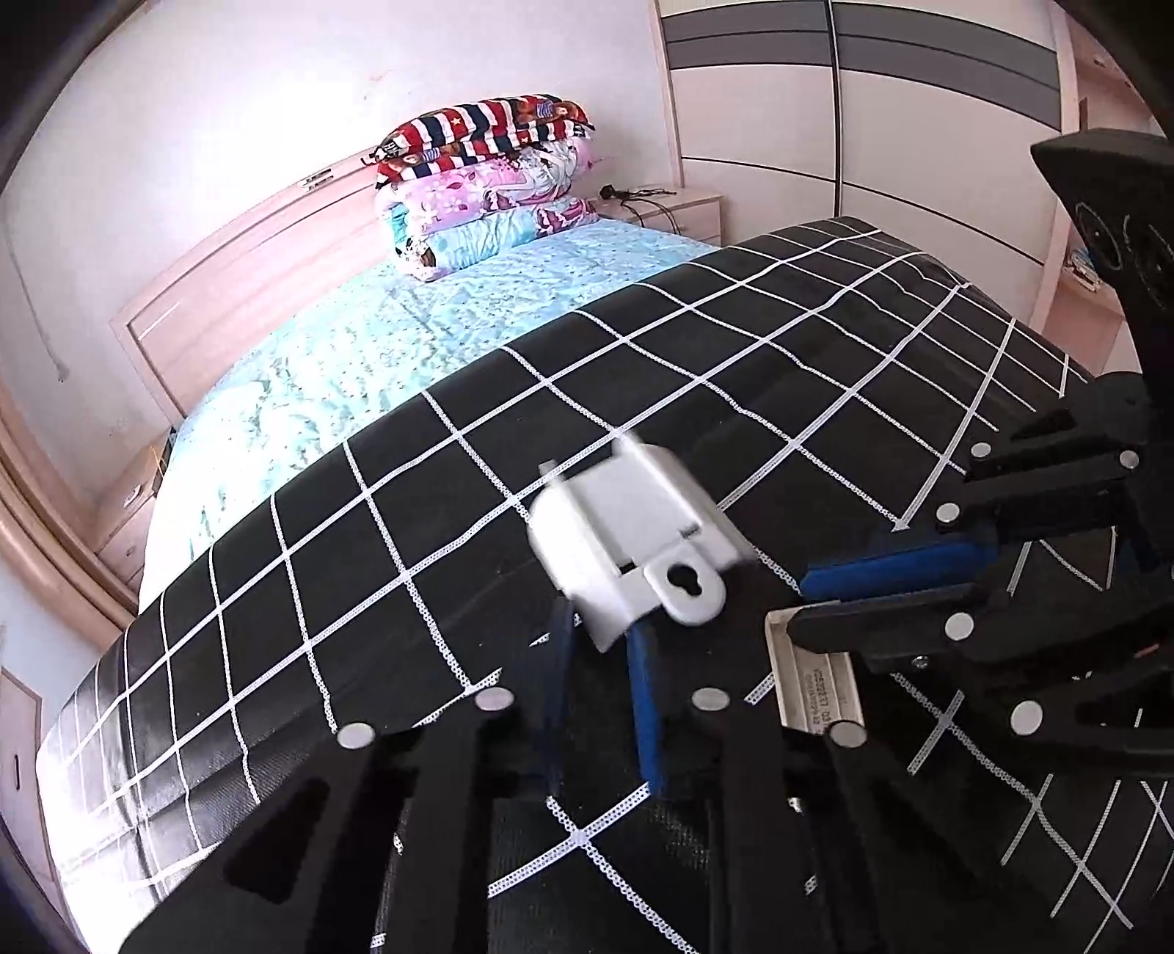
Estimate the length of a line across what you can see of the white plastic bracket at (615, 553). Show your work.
Real size ≈ 5.0 cm
Endpoints: (560, 591), (706, 492)
Size in pixels = sqrt((706 - 560)^2 + (591 - 492)^2) = 176 px
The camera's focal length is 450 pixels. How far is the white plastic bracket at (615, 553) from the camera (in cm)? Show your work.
Distance = focal length * real size / size in pixels = 450 * 5.0 / 176 = 12.8 cm
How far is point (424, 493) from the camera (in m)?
0.17
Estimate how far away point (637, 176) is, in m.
1.64
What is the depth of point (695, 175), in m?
1.67
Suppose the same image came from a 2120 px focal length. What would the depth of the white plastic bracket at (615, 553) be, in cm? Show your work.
Distance = focal length * real size / size in pixels = 2120 * 5.0 / 176 = 60.2 cm
